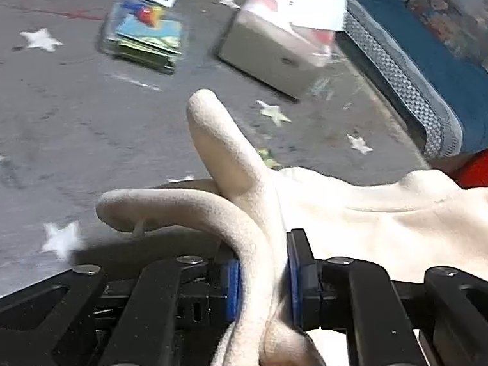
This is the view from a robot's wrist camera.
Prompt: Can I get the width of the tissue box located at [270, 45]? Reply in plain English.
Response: The true width of the tissue box located at [270, 45] is 8.9 cm.

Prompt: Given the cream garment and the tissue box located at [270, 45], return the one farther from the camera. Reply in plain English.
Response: Checking the cream garment against the tissue box located at [270, 45], the farther from the camera turns out to be the tissue box.

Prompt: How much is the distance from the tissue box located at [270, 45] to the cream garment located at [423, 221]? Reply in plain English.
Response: The actual distance between the tissue box located at [270, 45] and the cream garment located at [423, 221] is close to 23.3 cm.

